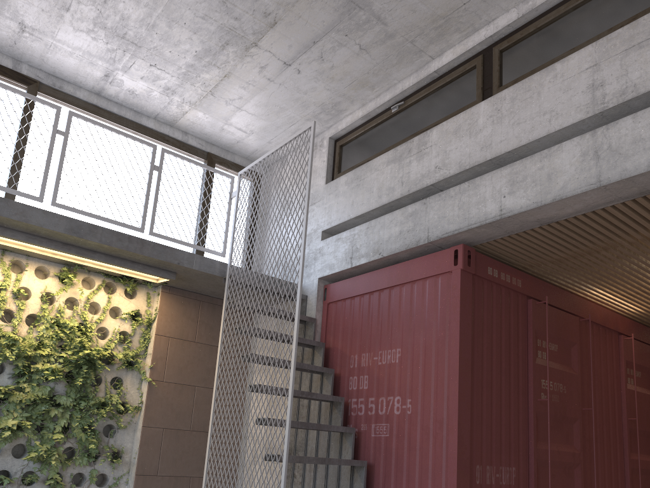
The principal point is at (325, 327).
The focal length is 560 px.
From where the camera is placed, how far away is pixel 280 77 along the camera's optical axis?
19.0ft

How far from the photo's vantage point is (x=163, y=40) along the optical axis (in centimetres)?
536

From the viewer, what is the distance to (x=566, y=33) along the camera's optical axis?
14.2 feet

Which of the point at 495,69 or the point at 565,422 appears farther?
the point at 565,422

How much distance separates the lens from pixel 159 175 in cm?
554

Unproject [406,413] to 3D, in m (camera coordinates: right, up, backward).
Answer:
(0.72, -0.75, -4.93)

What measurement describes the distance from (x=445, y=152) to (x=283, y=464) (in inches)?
121

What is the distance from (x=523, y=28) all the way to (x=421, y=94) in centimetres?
112

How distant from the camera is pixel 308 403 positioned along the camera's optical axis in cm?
587

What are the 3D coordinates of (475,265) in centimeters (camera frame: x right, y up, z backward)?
(130, 54, -483)

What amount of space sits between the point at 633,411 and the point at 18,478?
6.56m

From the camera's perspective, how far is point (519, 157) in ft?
14.8

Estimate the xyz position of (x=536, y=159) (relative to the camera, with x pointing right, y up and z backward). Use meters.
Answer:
(1.60, 1.27, -4.21)

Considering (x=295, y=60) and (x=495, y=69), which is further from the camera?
(x=295, y=60)

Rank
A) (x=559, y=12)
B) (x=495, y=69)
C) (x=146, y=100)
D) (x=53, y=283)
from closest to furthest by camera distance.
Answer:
(x=559, y=12)
(x=495, y=69)
(x=53, y=283)
(x=146, y=100)

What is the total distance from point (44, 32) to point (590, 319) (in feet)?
20.0

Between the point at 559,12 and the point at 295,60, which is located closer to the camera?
the point at 559,12

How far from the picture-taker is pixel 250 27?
16.8ft

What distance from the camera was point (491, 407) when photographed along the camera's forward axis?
15.7 feet

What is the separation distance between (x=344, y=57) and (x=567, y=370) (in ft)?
12.5

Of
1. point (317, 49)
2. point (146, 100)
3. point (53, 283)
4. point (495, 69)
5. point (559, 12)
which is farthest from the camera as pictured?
point (146, 100)

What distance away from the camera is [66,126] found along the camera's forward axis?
16.5 feet

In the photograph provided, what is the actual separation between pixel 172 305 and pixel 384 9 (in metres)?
3.69
